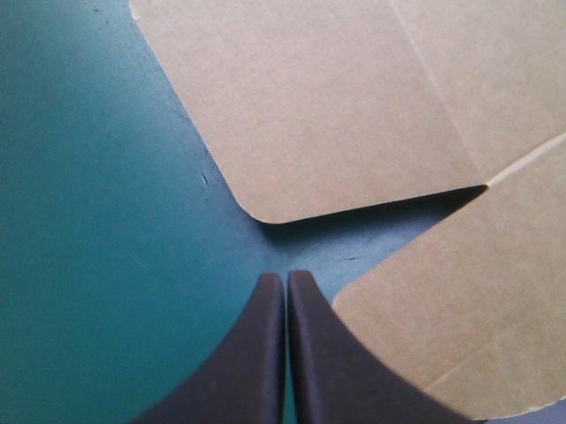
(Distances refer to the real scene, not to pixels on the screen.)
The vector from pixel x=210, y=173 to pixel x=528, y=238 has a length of 0.16 m.
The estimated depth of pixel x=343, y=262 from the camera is 0.22 m.
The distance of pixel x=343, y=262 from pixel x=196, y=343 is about 0.08 m.
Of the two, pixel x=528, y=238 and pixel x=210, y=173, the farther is pixel x=210, y=173.
